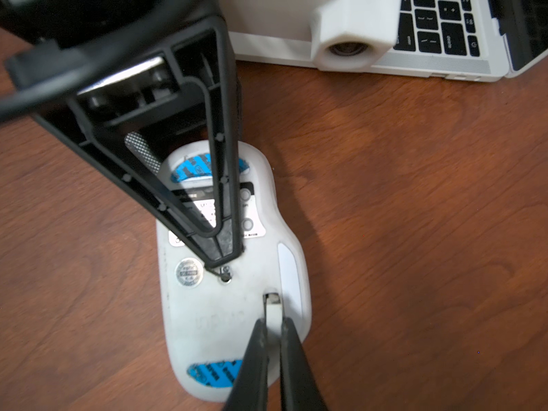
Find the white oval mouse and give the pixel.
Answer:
(215, 320)

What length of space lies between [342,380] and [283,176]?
4.38 inches

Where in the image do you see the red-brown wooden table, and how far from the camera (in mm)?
(457, 249), 141 mm

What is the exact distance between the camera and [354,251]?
0.14m

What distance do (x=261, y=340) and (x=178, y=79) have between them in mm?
86

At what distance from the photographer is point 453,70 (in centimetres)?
16.1

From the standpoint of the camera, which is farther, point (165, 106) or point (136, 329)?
point (136, 329)

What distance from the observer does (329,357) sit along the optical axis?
126 mm

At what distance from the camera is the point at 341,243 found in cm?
13.9

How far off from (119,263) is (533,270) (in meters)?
0.25

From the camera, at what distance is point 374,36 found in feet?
0.30

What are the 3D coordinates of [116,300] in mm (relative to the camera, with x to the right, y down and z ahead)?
(-85, 48, 127)

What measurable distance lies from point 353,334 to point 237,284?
76 mm

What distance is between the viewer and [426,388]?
12.5 centimetres

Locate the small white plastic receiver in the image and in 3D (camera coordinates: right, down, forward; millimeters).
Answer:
(271, 309), at (-1, 39, 94)

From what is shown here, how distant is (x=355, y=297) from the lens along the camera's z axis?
0.13m

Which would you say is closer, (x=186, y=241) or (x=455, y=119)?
(x=186, y=241)

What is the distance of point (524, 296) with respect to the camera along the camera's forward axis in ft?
0.45

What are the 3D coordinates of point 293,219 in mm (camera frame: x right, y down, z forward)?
(12, 7, 140)

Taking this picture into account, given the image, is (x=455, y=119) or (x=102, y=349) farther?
(x=455, y=119)
